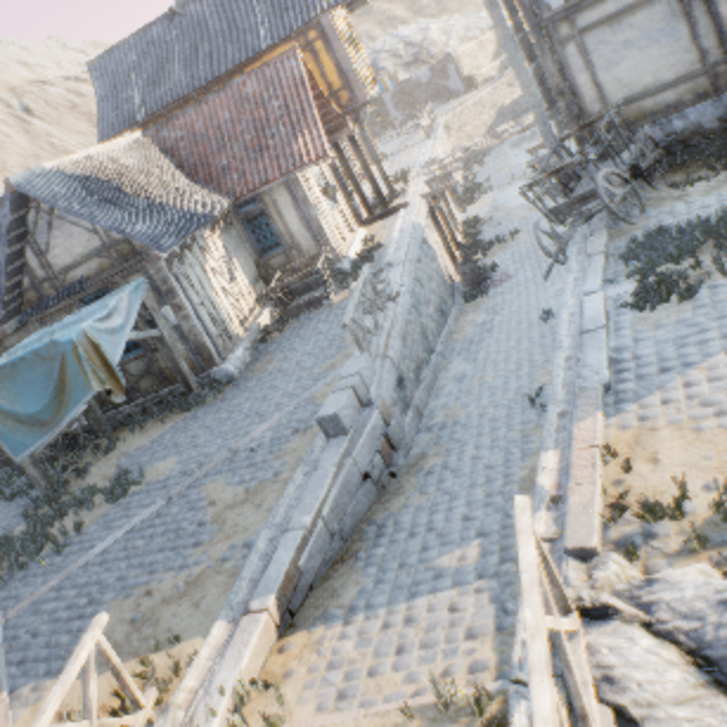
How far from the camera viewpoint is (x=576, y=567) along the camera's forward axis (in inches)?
283

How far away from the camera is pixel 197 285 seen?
59.1 feet

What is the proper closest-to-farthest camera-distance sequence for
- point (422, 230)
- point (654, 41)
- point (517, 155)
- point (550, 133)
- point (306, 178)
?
point (654, 41) < point (550, 133) < point (306, 178) < point (422, 230) < point (517, 155)

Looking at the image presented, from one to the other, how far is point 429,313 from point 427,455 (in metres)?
8.11

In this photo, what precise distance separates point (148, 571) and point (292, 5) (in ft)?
65.4

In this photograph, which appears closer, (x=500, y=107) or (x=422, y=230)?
(x=422, y=230)

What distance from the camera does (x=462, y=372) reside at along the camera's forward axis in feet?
55.7

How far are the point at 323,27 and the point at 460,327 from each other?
10.8 meters

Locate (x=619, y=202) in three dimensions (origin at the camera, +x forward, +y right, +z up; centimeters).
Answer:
(1476, 467, 309)

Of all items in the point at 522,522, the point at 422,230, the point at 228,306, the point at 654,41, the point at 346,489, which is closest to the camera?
the point at 522,522

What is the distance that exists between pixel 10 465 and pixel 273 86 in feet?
42.1

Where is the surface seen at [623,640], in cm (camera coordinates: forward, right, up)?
(618, 189, -204)

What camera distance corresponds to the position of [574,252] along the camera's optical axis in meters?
14.8

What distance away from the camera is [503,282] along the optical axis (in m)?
25.6

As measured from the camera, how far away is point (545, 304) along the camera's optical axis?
2031cm

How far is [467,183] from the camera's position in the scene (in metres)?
41.1

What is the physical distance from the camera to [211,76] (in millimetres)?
24537

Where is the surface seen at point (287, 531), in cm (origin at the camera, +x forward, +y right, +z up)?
(996, -104, -213)

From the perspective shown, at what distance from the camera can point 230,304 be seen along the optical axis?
1937 centimetres

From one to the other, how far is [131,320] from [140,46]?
51.3 ft

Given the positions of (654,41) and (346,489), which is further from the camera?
(654,41)

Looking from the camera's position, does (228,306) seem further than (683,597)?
Yes

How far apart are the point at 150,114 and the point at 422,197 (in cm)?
1004
